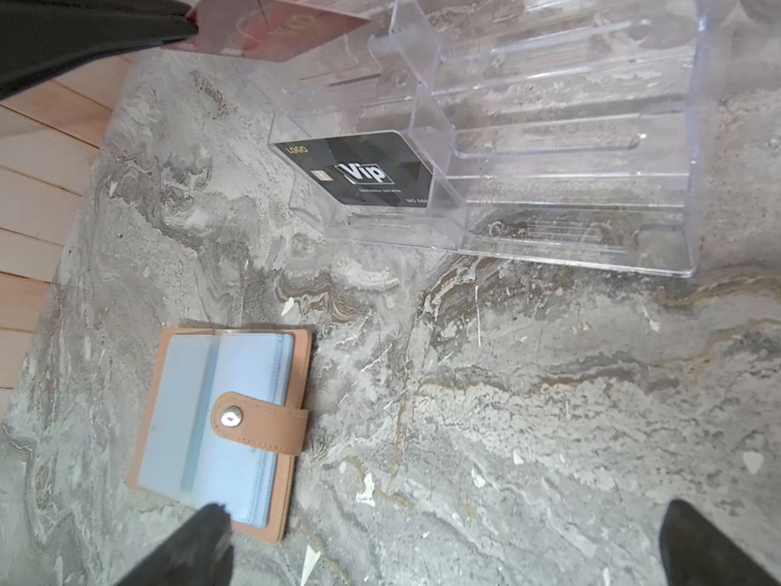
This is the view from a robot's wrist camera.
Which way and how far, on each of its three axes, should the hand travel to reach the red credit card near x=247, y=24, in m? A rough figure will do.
Left by 0.08 meters, up by 0.09 meters and forward by 0.13 meters.
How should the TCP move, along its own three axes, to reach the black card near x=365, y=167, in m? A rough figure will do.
Left by 0.04 meters, up by 0.04 meters and forward by 0.15 meters.
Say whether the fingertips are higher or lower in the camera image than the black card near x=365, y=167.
Lower.
